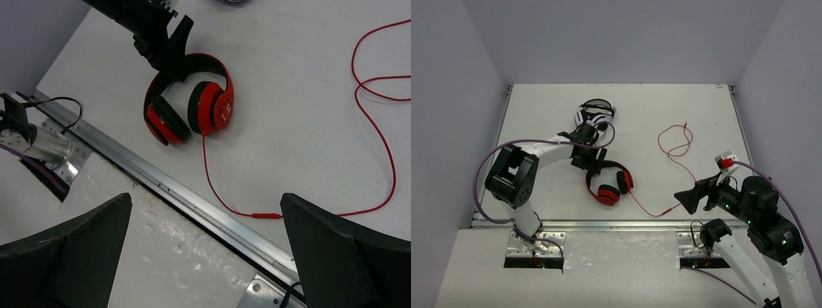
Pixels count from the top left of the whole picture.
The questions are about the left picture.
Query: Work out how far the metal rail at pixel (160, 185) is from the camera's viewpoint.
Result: The metal rail at pixel (160, 185) sits about 463 millimeters away.
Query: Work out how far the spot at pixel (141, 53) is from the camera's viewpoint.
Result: The spot at pixel (141, 53) sits about 431 millimeters away.
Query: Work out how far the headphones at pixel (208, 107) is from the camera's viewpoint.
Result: The headphones at pixel (208, 107) sits about 384 millimeters away.
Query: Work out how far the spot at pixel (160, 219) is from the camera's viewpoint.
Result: The spot at pixel (160, 219) sits about 437 millimeters away.
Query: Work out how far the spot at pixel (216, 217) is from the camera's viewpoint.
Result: The spot at pixel (216, 217) sits about 409 millimeters away.
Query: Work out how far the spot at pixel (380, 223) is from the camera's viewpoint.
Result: The spot at pixel (380, 223) sits about 328 millimeters away.
